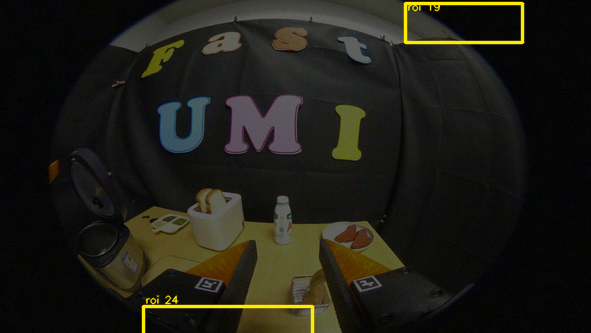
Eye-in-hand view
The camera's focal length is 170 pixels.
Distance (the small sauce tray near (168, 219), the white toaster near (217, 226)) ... 36 cm
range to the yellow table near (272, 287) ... 30 cm
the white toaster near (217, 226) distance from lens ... 42 cm
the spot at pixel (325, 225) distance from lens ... 65 cm
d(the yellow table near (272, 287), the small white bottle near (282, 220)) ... 25 cm
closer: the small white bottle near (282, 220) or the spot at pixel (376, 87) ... the small white bottle near (282, 220)
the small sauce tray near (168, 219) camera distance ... 52 cm
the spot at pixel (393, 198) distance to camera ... 80 cm
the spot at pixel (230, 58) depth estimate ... 62 cm
